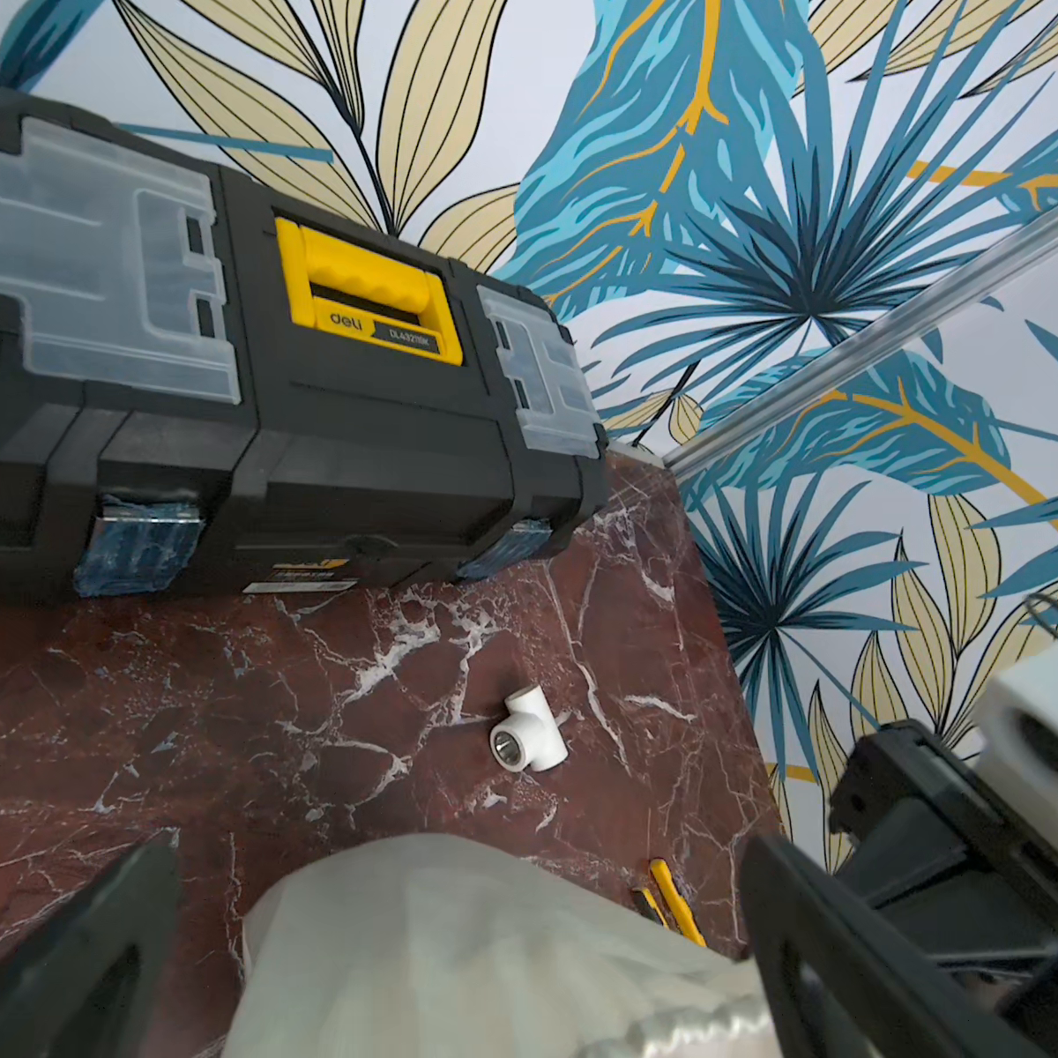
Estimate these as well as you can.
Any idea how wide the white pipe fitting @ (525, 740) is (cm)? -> ~6.0 centimetres
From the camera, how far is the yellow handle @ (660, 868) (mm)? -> ~559 millimetres
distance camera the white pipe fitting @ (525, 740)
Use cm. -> ~48.7 centimetres
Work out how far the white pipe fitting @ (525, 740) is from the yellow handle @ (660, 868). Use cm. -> ~20.7 centimetres
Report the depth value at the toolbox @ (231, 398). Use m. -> ~0.270 metres
